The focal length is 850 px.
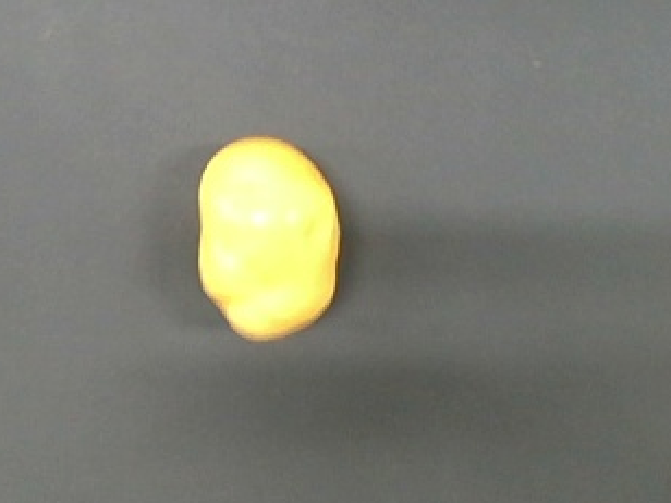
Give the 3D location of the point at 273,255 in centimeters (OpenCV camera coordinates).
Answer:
(-2.8, 0.2, 37.7)

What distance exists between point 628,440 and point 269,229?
0.774 ft

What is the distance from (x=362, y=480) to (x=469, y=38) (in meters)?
0.235

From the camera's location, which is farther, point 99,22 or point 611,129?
point 611,129

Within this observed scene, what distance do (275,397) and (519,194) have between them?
0.162 metres

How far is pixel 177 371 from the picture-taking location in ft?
1.427

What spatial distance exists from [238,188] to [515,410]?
19.6 centimetres

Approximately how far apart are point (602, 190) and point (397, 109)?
111mm

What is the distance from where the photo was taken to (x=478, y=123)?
42.5cm

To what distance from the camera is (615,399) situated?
46.4 cm

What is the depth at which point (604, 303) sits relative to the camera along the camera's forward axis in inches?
17.78

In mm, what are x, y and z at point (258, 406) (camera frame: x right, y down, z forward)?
(-41, 81, 443)

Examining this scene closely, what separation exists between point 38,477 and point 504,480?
0.251m

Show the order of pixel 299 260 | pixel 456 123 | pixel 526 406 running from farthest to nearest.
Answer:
1. pixel 526 406
2. pixel 456 123
3. pixel 299 260

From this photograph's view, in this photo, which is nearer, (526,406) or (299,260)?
(299,260)

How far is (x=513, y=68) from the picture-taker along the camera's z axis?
0.421m

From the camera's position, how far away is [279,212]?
374mm

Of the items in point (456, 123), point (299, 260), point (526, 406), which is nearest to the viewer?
point (299, 260)

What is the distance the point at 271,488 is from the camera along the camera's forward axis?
1.490ft

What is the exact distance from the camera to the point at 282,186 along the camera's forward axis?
37.6 centimetres

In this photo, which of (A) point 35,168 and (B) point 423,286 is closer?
(A) point 35,168

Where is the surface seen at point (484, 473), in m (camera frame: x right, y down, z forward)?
(0.079, 0.120, 0.465)

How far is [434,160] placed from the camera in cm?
42.6
